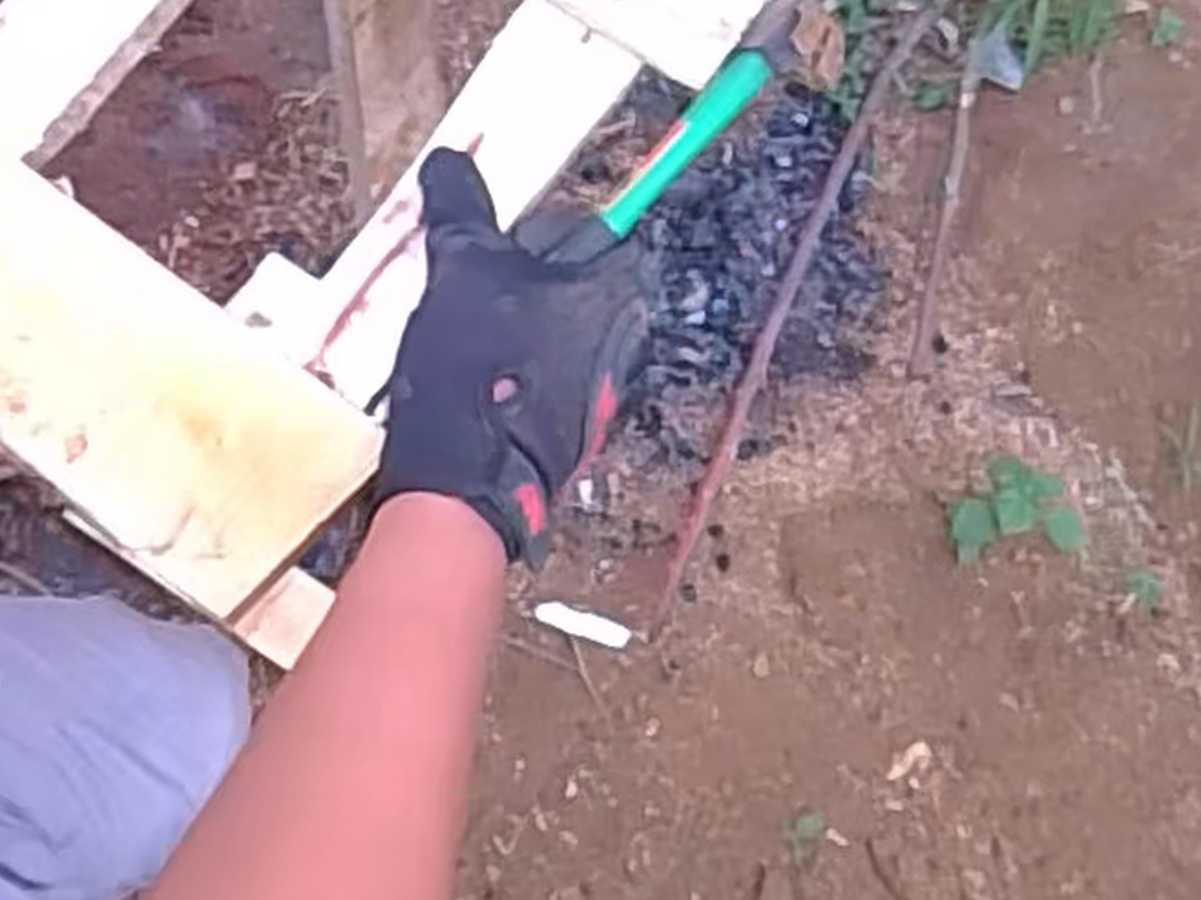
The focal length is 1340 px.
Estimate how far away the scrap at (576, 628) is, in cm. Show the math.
Edge pixels: (533, 608), (630, 640)
Physical size ≈ 10.7 cm
Size in pixels = √((630 − 533)² + (640 − 608)²) = 102 px
Distance = focal length × physical size ÷ size in pixels = 1340 × 10.7 ÷ 102 = 140.6 cm
